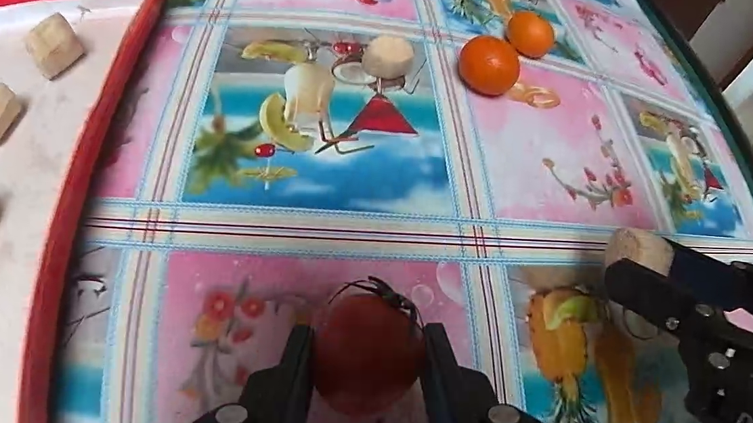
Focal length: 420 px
To push the red tomato at column 369, row 350 toward the beige cut chunk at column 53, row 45, which side of the red tomato at column 369, row 350 does my hand go on, left or right, from the camera's view?
right

If the red tomato at column 369, row 350 were pushed straight toward the beige cut chunk, which way would it move from the camera's view, left or right?
left

